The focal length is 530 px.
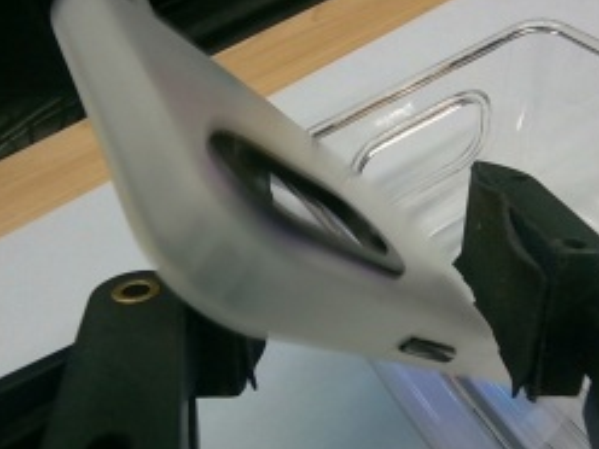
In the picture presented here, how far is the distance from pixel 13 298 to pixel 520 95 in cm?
25.0

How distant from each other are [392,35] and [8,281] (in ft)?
0.784

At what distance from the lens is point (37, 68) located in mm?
1461

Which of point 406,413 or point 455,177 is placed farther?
point 455,177

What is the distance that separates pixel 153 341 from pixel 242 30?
1755mm

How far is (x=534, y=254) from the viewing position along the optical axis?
0.275 ft

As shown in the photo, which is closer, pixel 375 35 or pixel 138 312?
pixel 138 312

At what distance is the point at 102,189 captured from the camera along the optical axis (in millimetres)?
266

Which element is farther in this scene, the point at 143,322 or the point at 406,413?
the point at 406,413

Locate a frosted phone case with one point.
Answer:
[221, 211]

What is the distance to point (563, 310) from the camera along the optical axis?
0.080m

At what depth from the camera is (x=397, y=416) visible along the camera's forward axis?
0.162 metres

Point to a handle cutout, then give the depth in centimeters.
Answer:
(426,129), 24.8 centimeters

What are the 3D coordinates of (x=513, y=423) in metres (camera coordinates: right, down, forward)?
(0.064, 0.060, 0.152)

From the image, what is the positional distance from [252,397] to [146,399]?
124 millimetres

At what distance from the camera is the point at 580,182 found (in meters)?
0.208

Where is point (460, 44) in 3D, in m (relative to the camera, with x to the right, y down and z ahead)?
(0.090, -0.100, 0.287)

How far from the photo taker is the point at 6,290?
23.4cm

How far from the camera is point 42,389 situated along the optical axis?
7.4cm
